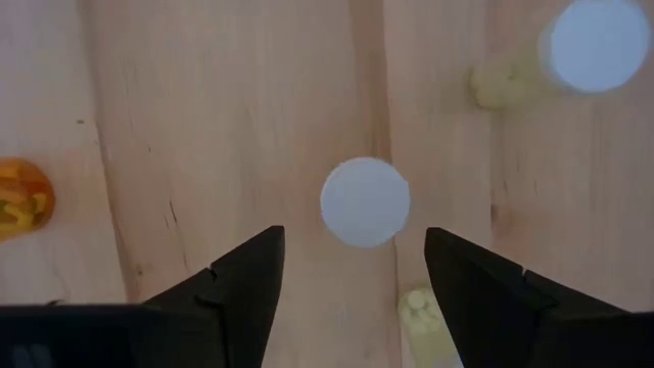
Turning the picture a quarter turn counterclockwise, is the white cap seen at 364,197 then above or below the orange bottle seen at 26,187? above
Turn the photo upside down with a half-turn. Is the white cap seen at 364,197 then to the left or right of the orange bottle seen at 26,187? left
